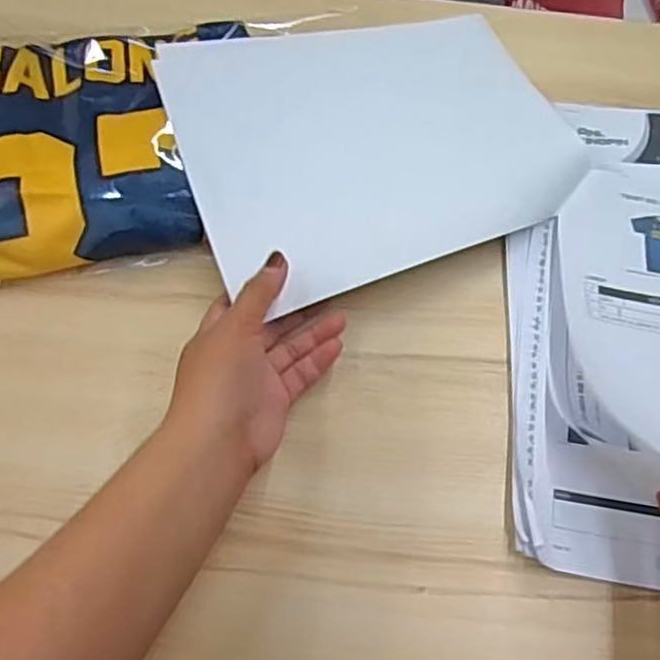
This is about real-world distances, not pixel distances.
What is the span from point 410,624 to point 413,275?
220 mm

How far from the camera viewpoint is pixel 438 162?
0.503 metres

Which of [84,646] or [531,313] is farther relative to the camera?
[531,313]

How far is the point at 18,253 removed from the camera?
0.478 m

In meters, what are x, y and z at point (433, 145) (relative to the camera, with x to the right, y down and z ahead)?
(0.079, -0.141, 0.508)

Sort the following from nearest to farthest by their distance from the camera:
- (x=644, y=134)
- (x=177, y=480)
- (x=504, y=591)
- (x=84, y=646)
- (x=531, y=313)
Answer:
1. (x=84, y=646)
2. (x=177, y=480)
3. (x=504, y=591)
4. (x=531, y=313)
5. (x=644, y=134)

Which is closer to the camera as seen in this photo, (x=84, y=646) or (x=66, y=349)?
(x=84, y=646)

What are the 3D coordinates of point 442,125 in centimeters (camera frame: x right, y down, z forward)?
(8.7, -15.9, 51.3)

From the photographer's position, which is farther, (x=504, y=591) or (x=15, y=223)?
(x=15, y=223)

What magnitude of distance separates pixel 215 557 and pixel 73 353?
0.164m

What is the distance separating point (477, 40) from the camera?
538 mm

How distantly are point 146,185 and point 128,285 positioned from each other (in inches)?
2.75

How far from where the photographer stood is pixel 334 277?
0.464 metres

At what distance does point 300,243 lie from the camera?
0.472 m

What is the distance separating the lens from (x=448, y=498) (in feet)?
1.424

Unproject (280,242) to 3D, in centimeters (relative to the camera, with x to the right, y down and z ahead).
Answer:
(-3.3, -6.1, 46.9)

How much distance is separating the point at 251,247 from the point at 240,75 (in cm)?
14.4

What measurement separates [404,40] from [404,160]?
116 mm

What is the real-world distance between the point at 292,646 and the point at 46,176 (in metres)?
0.332

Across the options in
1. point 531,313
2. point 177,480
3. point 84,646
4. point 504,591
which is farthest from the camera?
point 531,313

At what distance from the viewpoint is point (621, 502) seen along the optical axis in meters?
0.417

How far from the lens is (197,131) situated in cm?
48.2

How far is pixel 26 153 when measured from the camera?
18.55 inches
